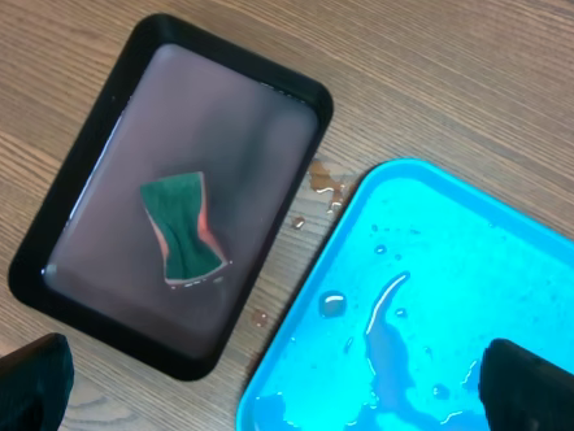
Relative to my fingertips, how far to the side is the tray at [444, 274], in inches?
I'd say 6.0 in right.
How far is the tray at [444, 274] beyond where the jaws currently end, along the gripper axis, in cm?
About 24.7 cm along the axis.
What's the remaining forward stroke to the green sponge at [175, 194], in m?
Something like 0.255 m.
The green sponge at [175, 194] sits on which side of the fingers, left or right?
My answer: left.
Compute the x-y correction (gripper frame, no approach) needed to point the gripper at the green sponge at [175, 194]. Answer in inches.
Move 3.4 in left and 2.9 in down.
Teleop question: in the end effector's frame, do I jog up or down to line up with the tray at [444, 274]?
It's down.
